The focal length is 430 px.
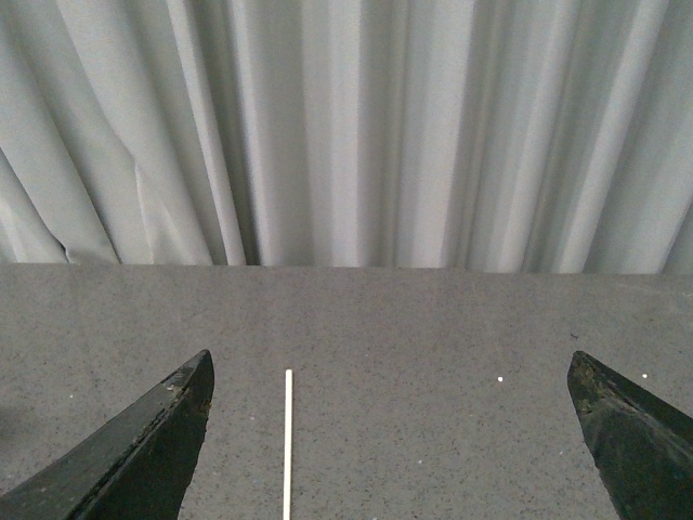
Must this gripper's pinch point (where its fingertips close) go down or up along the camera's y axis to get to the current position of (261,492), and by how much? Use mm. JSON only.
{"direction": "down", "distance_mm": 171}

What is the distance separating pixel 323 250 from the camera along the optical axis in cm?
72.7

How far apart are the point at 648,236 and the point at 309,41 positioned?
0.57 m

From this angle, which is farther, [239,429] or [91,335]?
[91,335]

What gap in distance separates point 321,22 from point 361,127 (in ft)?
0.45

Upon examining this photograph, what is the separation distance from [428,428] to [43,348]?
1.532 ft

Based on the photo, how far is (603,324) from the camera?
22.01 inches

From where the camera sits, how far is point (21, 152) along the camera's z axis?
0.57 m

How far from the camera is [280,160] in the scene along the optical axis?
623 mm

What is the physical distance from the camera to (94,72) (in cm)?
51.9

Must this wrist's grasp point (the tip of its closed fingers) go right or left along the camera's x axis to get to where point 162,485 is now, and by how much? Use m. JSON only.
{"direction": "left", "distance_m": 0.041}

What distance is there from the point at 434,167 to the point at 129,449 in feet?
1.93

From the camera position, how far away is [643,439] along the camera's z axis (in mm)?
75

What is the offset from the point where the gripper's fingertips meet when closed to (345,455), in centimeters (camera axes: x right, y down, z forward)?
(-0.9, 15.3, 29.5)

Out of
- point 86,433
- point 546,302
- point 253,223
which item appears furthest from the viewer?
point 253,223

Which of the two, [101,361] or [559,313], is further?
[559,313]

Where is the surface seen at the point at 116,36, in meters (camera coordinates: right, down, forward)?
(-0.270, -0.268, 0.500)

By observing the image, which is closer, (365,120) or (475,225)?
(365,120)

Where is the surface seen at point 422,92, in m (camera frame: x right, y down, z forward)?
(0.102, -0.233, 0.581)

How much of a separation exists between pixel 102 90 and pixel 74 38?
60mm

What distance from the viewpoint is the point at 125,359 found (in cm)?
50.8

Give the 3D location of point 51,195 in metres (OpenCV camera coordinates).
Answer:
(-0.424, -0.100, 0.613)

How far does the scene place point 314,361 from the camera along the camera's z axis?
503mm

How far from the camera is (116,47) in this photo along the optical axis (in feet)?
1.66

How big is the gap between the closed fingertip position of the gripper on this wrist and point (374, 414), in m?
0.36

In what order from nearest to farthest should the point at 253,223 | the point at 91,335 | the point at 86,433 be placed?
the point at 86,433, the point at 91,335, the point at 253,223

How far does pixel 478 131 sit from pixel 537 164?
0.311ft
